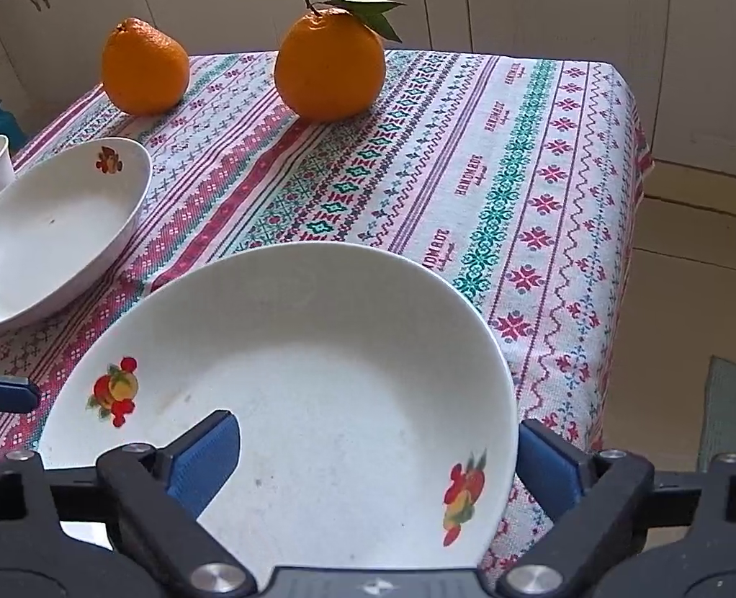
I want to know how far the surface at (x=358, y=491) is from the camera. approx. 16.4 cm
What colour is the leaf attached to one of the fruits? Green
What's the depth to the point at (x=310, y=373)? approx. 19.8 cm
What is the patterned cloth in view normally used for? Covering a table
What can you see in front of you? Two white dishes with fruit designs and two orange citrus fruits sit on a table covered with a patterned cloth, with gripper fingers in the foreground.
